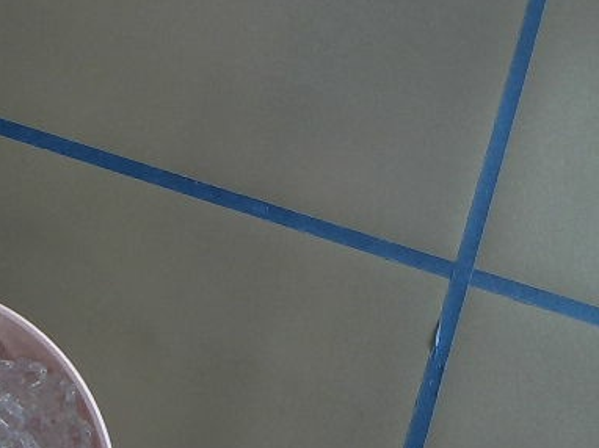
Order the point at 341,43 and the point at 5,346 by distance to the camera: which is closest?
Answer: From the camera's viewpoint, the closer of the point at 341,43 and the point at 5,346 is the point at 5,346.
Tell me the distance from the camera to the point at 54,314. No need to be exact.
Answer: The point at 54,314 sits 41cm from the camera.
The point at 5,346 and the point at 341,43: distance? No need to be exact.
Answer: The 3D distance between the point at 5,346 and the point at 341,43 comes to 26cm.
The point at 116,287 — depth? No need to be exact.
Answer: The distance between the camera and the point at 116,287 comes out to 41cm.
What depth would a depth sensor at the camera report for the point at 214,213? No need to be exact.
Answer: Measured from the camera, the point at 214,213 is 42cm away.
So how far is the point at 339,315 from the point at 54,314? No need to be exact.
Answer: The distance separating the point at 339,315 and the point at 54,314 is roughly 16cm.
